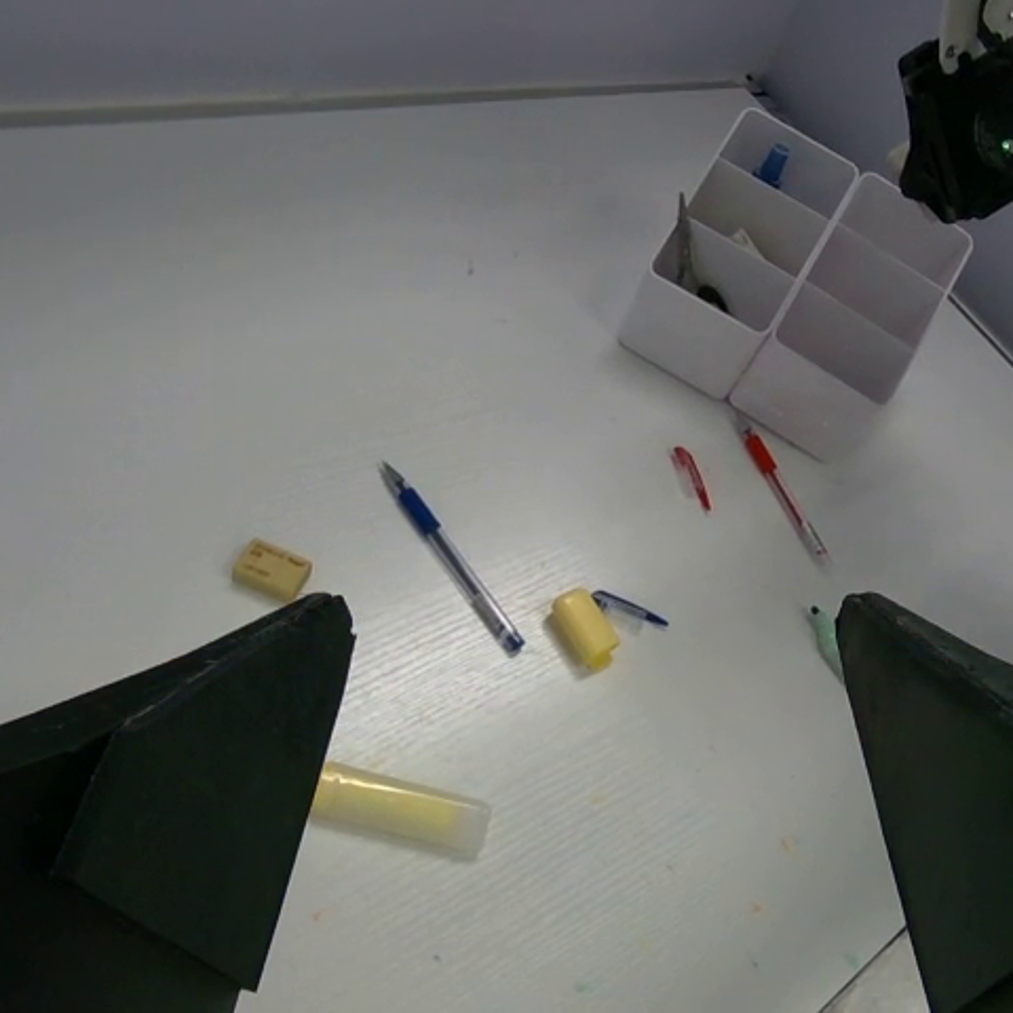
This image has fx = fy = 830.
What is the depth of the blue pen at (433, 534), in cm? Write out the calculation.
Physical size ≈ 13.7 cm
Edges: (382, 463), (518, 651)
Size in the image = √((518 - 382)² + (651 - 463)²) = 232 px
Distance from the camera = focal length · physical size / size in the image = 830 · 13.7 / 232 = 49.0 cm
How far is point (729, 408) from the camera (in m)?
0.608
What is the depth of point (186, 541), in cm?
41.6
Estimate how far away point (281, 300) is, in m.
0.521
